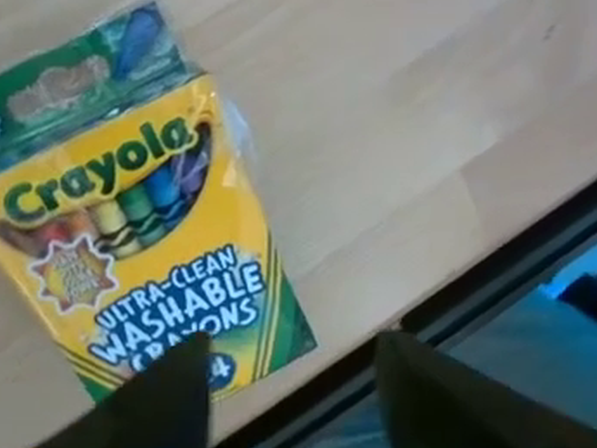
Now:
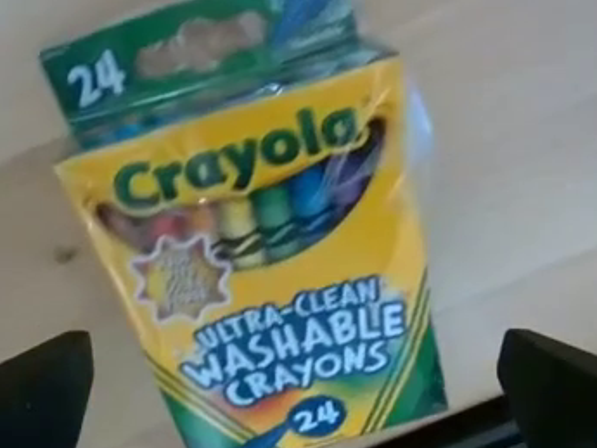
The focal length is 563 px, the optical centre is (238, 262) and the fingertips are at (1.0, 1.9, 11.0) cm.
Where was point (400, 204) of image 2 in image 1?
[236, 184]
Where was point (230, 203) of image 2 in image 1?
[102, 206]
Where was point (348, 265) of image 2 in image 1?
[206, 239]
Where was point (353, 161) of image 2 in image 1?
[191, 157]
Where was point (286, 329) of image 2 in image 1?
[169, 301]
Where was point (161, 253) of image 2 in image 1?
[54, 254]
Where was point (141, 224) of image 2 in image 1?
[32, 234]
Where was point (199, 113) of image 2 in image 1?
[64, 138]
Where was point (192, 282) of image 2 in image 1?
[84, 274]
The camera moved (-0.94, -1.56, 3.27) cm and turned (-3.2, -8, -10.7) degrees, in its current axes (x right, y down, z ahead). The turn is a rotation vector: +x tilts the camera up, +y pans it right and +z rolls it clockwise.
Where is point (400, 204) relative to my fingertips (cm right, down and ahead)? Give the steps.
Match in image 1: (236, 184)
Lens distortion: small
With the camera's turn undone = (236, 184) rotated by (3.2, 8, 10.7) degrees = (333, 159)
Parallax in x = 333 - 400 = -67 px
Pixels from centre = 333 - 238 = 95 px
Depth = (focal length · move right - pixels from centre · move ahead) / parallax = (563 · (-0.94) - 95 · 3.27) / (-67) = (-529.22 - 310.65) / (-67) = -839.87 / (-67) = 12.5 cm
Right of the camera = (x - centre x) · depth / focal length = (400 - 238) · 12.5 / 563 = 3.6 cm
Down from the camera = (y - centre y) · depth / focal length = (204 - 262) · 12.5 / 563 = -1.3 cm
From the fingertips = (right, down, depth) - fingertips = (3.6, -1.3, 12.5) - (1.0, 1.9, 11.0) = (2.6, -3.2, 1.5) cm
If I closed now, would that point be between the fingertips? no
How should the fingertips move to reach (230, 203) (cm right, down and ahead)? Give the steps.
Match in image 1: (102, 206)
Lens distortion: small
With the camera's turn undone = (102, 206) rotated by (3.2, 8, 10.7) degrees = (197, 159)
Parallax in y = 159 - 203 = -44 px
Pixels from centre = 159 - 262 = -103 px
Depth = (focal length · move down - pixels from centre · move ahead) / parallax = (563 · (-1.56) - (-103) · 3.27) / (-44) = (-878.28 - (-336.81)) / (-44) = -541.47 / (-44) = 12.3 cm
Right of the camera = (x - centre x) · depth / focal length = (230 - 238) · 12.3 / 563 = -0.2 cm
Down from the camera = (y - centre y) · depth / focal length = (203 - 262) · 12.3 / 563 = -1.3 cm
From the fingertips = (right, down, depth) - fingertips = (-0.2, -1.3, 12.3) - (1.0, 1.9, 11.0) = (-1.2, -3.2, 1.3) cm
If I closed now, would that point be between the fingertips? no
